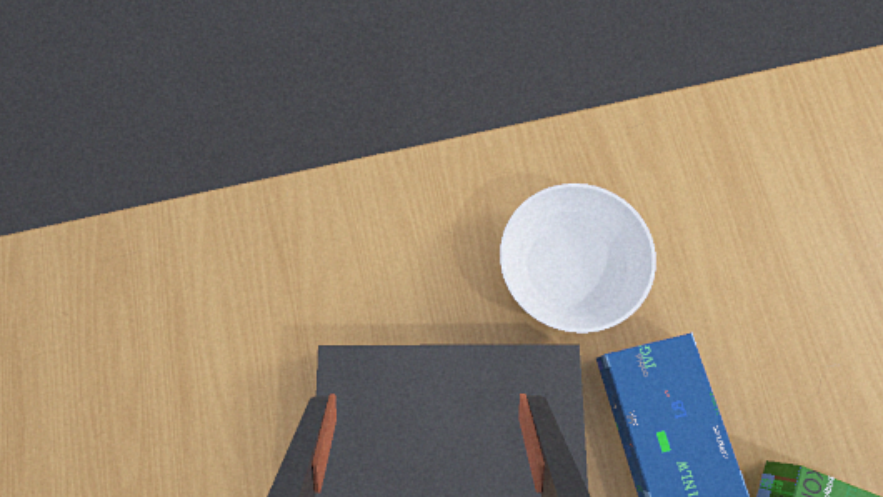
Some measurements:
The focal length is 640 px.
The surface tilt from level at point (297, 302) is 0°.
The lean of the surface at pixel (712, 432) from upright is 90°.
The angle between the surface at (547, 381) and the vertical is 90°.
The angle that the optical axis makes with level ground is 75°.
